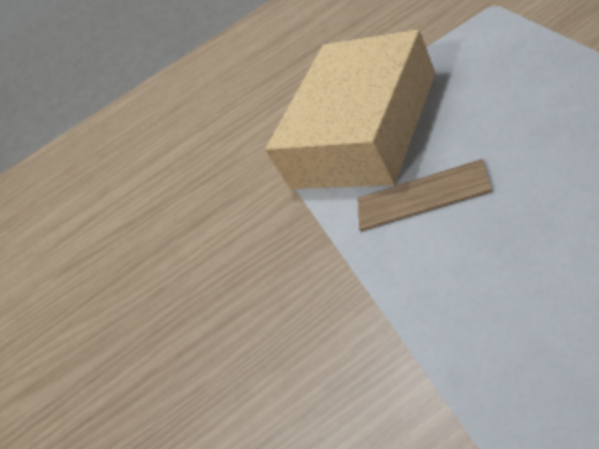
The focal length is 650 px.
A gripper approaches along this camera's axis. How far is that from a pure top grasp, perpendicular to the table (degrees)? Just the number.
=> 50
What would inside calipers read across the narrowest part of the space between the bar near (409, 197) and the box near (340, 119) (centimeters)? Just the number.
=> 0.4
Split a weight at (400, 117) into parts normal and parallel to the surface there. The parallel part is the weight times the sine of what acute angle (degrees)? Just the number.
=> 90
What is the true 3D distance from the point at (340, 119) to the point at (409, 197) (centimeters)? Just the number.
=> 8.3
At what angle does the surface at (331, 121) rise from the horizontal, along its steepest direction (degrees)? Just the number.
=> 0
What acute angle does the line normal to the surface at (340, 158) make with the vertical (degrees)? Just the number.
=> 90
